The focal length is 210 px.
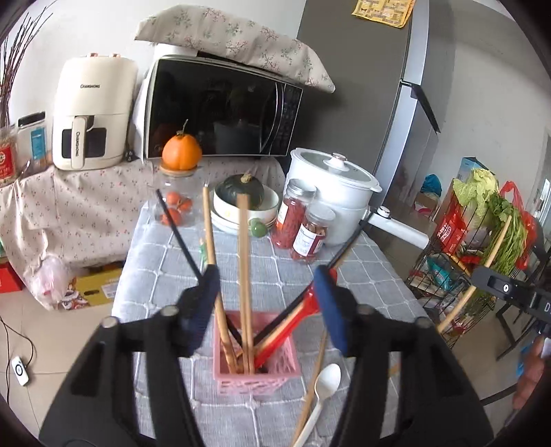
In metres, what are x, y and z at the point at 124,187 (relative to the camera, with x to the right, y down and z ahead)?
(-0.369, -0.076, 0.461)

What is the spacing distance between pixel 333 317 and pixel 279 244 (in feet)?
1.257

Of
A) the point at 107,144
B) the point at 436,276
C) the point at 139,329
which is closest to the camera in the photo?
the point at 139,329

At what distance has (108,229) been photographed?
46.9cm

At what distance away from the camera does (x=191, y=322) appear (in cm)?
7.0

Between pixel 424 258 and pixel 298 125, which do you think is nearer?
pixel 424 258

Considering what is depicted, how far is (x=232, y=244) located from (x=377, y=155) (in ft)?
1.769

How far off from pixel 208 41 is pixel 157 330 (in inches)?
19.98

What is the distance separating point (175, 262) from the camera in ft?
1.149

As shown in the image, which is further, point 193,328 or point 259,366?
point 259,366

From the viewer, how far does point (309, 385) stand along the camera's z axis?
210 millimetres

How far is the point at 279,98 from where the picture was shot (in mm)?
550

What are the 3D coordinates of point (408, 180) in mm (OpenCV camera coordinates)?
(628, -159, 771)

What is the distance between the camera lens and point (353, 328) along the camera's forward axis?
0.068 meters

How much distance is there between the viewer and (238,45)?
37.7cm

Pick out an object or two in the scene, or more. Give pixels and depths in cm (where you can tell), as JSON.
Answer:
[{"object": "microwave", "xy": [220, 110], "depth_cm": 48.2}, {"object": "red spoon", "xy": [299, 312], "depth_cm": 17.4}, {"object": "pink lattice utensil holder", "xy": [254, 368]}, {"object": "black chopstick", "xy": [179, 237]}, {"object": "glass jar", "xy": [177, 199]}, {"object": "green squash", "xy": [231, 189], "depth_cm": 44.5}]

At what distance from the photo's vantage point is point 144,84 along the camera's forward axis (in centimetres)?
37.7

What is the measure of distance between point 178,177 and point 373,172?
591 mm
